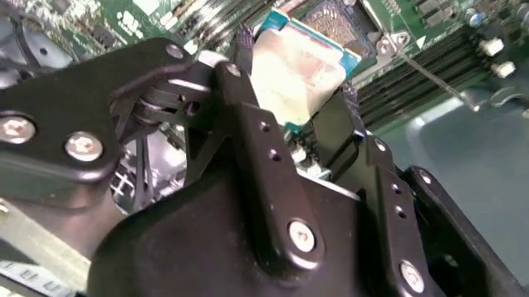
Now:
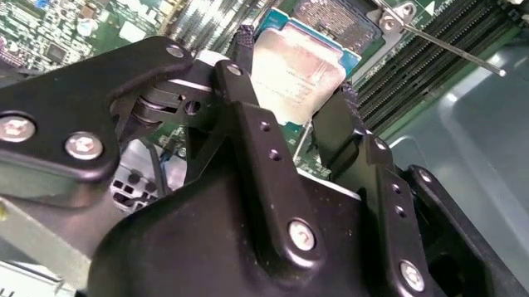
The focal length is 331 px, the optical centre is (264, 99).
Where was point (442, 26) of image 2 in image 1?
[427, 58]
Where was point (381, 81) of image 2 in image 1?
[365, 96]
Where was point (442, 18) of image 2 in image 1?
[428, 52]
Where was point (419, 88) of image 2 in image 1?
[395, 108]
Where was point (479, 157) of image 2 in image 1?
[436, 176]
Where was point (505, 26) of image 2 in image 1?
[475, 71]
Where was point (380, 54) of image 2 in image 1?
[370, 71]
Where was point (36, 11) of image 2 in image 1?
out of view
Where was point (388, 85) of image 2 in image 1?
[369, 101]
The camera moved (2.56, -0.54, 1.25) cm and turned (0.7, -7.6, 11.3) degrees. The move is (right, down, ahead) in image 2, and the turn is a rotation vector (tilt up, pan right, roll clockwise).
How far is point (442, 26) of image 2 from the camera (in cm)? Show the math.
Match in image 1: (427, 58)
Lens distortion: small
With the camera's turn undone = (427, 58) rotated by (-0.7, 7.6, -11.3) degrees = (473, 21)
Shift in x = 473 − 442 = 31 px
Pixels from centre = 473 − 264 = 209 px
Depth = (focal length × move right − pixels from centre × move ahead) / shift = (331 × 2.56 − 209 × 1.25) / 31 = (847.36 − 261.25) / 31 = 586.11 / 31 = 18.9 cm
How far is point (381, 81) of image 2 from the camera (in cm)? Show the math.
Match in image 1: (365, 96)
Lens distortion: small
With the camera's turn undone = (365, 96) rotated by (-0.7, 7.6, -11.3) degrees = (413, 75)
Shift in x = 413 − 381 = 32 px
Pixels from centre = 413 − 264 = 149 px
Depth = (focal length × move right − pixels from centre × move ahead) / shift = (331 × 2.56 − 149 × 1.25) / 32 = (847.36 − 186.25) / 32 = 661.11 / 32 = 20.7 cm
